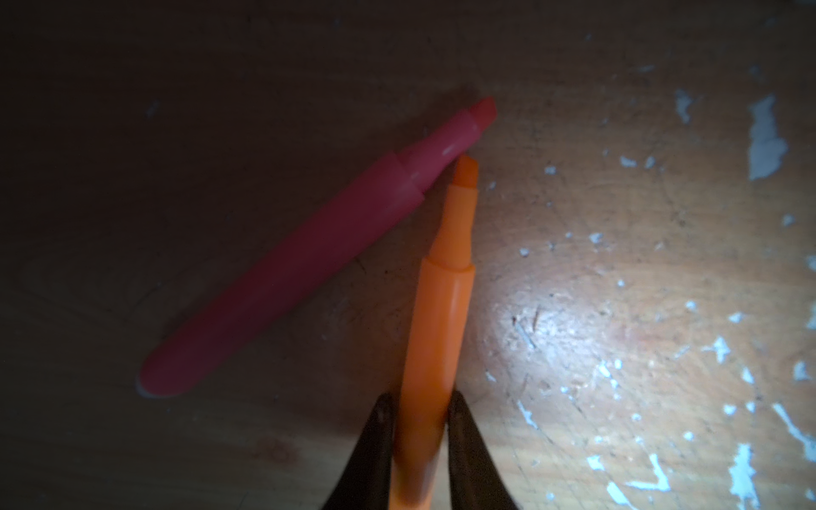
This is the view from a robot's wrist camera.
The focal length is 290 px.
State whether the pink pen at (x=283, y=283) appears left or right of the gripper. left
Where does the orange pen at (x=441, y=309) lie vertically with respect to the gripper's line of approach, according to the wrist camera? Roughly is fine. up 4 centimeters
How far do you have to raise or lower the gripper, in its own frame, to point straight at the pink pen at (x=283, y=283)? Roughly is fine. up 4 centimeters
